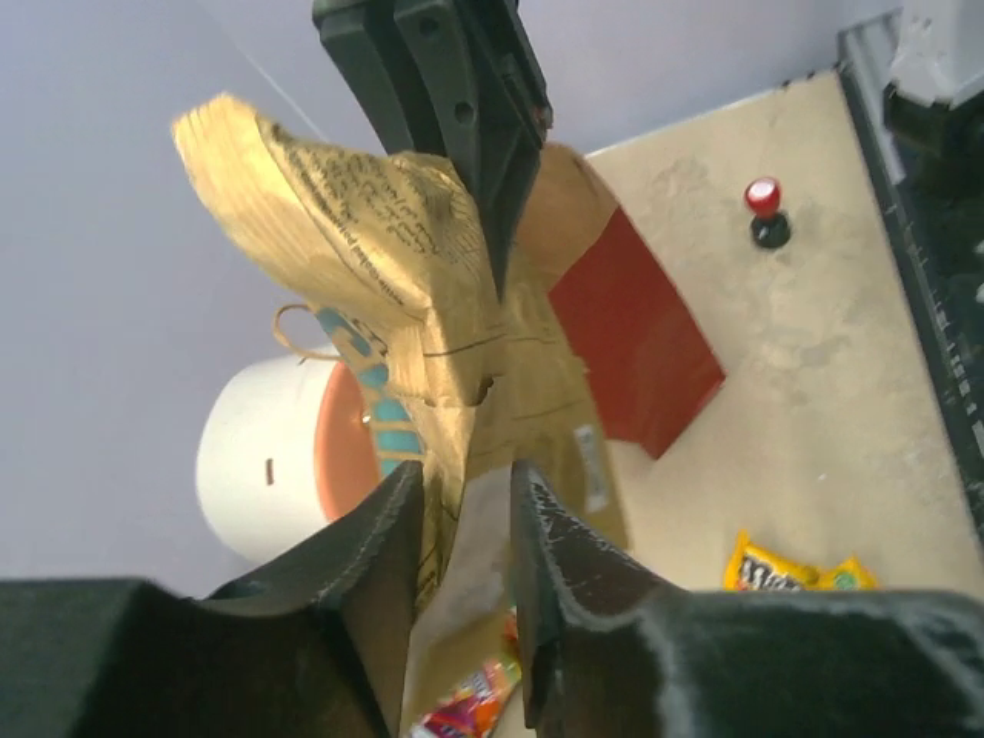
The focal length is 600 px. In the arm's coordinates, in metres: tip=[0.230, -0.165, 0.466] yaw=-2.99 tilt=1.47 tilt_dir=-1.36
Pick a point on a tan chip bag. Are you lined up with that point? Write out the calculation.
Tan chip bag: pixel (374, 237)
Spot straight below the gripper: (772, 693)
Gap right in the image ≈ 0.001 m
Gap up in the image ≈ 0.044 m
Image right, in the arm's axes = (cos(yaw), sin(yaw)) = (cos(-2.99), sin(-2.99)) = (-0.989, -0.151)
Image up, in the arm's axes = (-sin(yaw), cos(yaw)) = (0.151, -0.989)
Move = gap right × image right + gap up × image up = 0.001 × (-0.989, -0.151) + 0.044 × (0.151, -0.989) = (0.006, -0.044) m
Target = tip + move = (0.230, -0.165) + (0.006, -0.044) = (0.236, -0.209) m
Length of the move = √(0.006² + (-0.044)²) = 0.044 m
Lined up (within 0.02 m)? 0.044 ≥ 0.02, so no
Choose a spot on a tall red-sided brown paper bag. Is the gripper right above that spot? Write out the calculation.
Tall red-sided brown paper bag: pixel (631, 326)
Spot straight below the gripper: (772, 693)
Gap right in the image ≈ -0.015 m
Gap up in the image ≈ 0.240 m
Image right, in the arm's axes = (cos(yaw), sin(yaw)) = (cos(-2.99), sin(-2.99)) = (-0.989, -0.151)
Image up, in the arm's axes = (-sin(yaw), cos(yaw)) = (0.151, -0.989)
Move = gap right × image right + gap up × image up = -0.015 × (-0.989, -0.151) + 0.240 × (0.151, -0.989) = (0.051, -0.235) m
Target = tip + move = (0.230, -0.165) + (0.051, -0.235) = (0.281, -0.400) m
Length of the move = √(0.051² + (-0.235)²) = 0.240 m
Lined up (within 0.02 m)? 0.240 ≥ 0.02, so no
